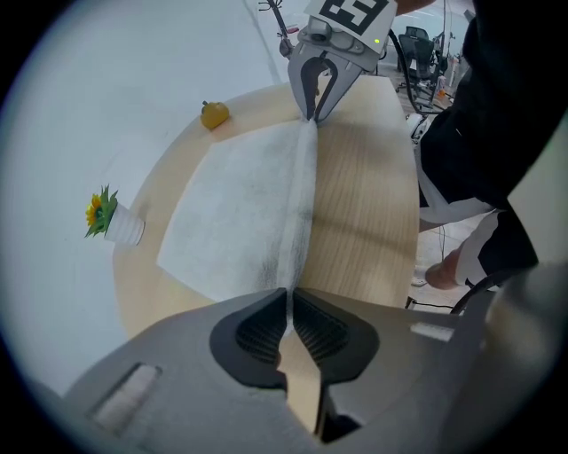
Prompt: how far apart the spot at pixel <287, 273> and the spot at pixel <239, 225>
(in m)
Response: 0.082

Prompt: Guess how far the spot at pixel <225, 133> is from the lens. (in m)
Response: 0.297

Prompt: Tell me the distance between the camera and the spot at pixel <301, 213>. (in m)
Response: 0.146

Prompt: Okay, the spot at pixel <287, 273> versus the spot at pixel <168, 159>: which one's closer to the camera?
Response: spot at pixel <287, 273>

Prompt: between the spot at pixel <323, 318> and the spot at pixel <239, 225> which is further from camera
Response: spot at pixel <239, 225>

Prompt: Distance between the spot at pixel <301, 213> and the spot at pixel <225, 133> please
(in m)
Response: 0.326

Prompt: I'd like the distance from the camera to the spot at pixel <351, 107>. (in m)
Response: 0.195

